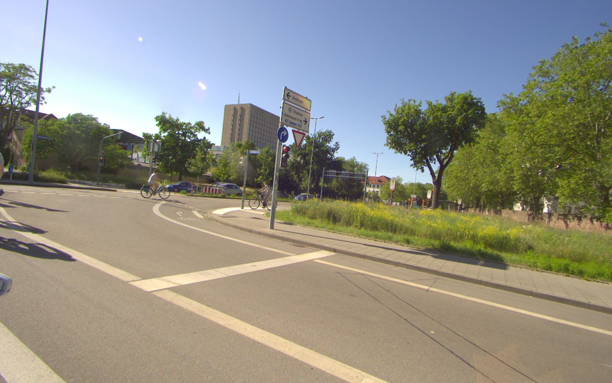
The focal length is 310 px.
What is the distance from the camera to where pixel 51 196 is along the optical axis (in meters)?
14.5

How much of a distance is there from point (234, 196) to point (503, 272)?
30.0m

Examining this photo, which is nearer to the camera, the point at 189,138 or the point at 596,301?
the point at 596,301

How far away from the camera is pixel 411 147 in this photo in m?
24.8

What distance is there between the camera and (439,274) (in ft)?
26.6

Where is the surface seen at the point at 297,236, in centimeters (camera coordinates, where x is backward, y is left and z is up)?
(-1125, 35, -124)

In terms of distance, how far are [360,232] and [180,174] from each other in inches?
2014

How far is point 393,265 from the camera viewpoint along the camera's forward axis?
870cm

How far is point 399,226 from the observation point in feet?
43.8

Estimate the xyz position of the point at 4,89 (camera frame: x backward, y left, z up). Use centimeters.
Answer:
(-4893, 4714, 1653)

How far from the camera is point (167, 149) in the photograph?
167 ft

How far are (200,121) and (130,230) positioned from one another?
50.1 metres

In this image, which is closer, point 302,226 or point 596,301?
point 596,301

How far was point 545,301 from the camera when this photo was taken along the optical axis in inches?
268

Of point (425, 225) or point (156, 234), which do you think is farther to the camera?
point (425, 225)

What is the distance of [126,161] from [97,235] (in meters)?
42.3

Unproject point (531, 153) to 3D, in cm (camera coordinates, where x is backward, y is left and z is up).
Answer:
(-3519, -2513, 506)

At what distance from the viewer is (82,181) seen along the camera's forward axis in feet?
131

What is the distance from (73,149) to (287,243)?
1519 inches

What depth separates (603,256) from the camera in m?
10.2

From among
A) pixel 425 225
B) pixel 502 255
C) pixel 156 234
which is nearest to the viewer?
pixel 156 234

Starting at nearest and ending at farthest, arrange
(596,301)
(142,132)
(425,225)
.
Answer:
(596,301)
(425,225)
(142,132)

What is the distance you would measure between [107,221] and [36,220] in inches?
69.8
